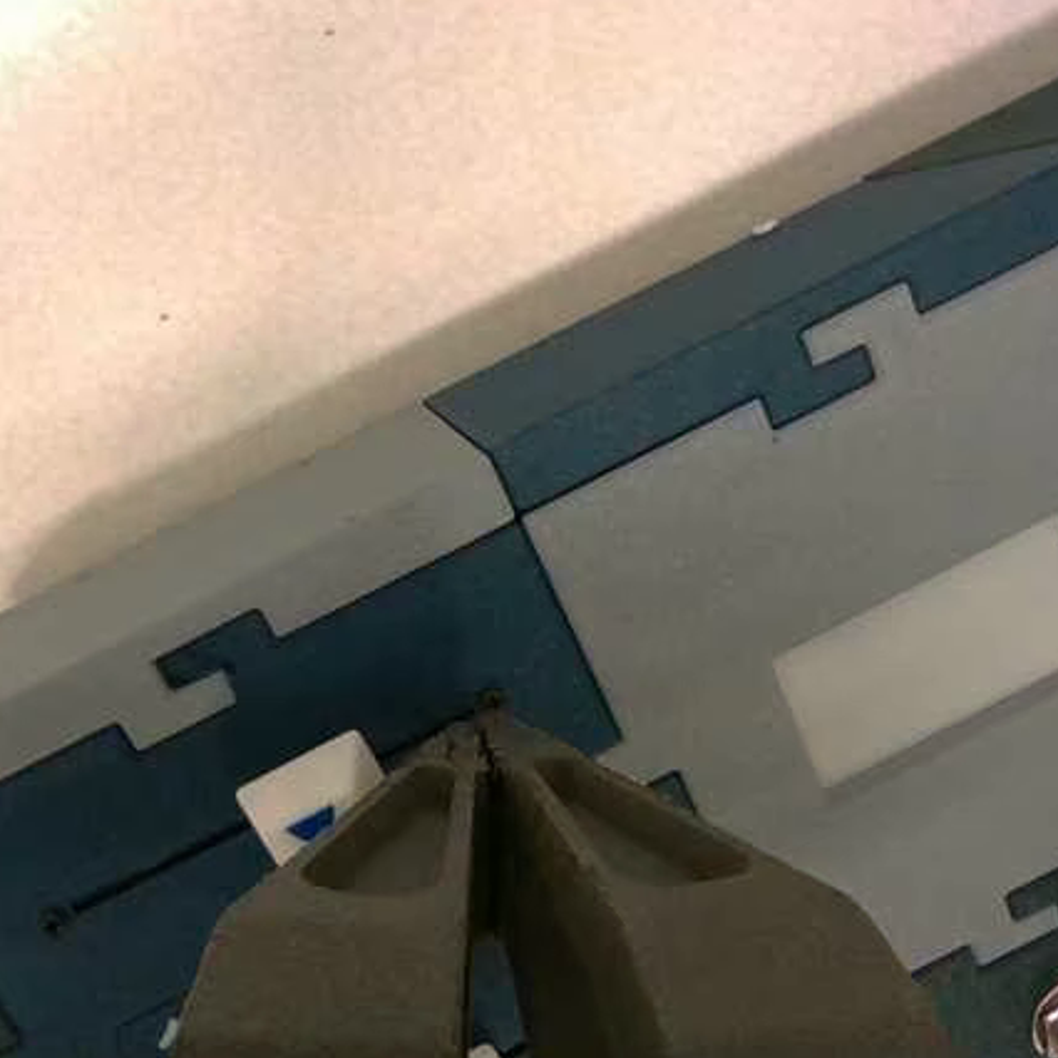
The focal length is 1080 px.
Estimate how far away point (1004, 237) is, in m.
0.145
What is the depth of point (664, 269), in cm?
22.5
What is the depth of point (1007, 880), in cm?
17.1
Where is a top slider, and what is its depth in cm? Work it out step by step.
Position in the image: (306, 800)
Opposite edges: (253, 830), (373, 755)
Apparent size = √((373 − 253)² + (830 − 755)²) = 142 px
Actual size ≈ 1.9 cm
Depth = focal length × actual size ÷ apparent size = 1080 × 1.9 ÷ 142 = 14.5 cm
